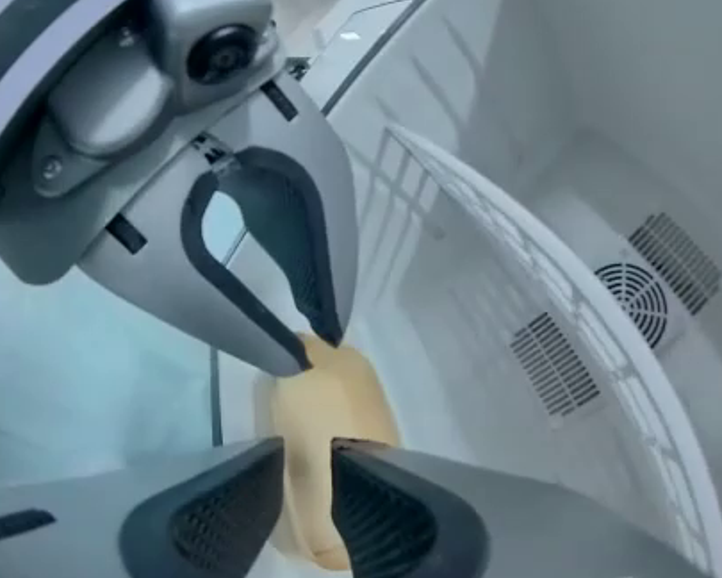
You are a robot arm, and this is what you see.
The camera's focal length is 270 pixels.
The surface at column 380, row 225 has a depth from the camera of 0.272 m.
The segment joining the surface at column 505, row 261 and the surface at column 519, row 471 has a length of 0.203 m.
The surface at column 528, row 165 sits 0.269 m from the camera.
Of the surface at column 309, row 225 and the surface at column 505, row 261, the one with the larger depth is the surface at column 505, row 261.
Comparing the surface at column 239, row 141 and the surface at column 519, row 471, the smaller distance from the camera belongs to the surface at column 239, row 141.
The z-distance from the camera to the surface at column 204, row 329 is 0.091 m.
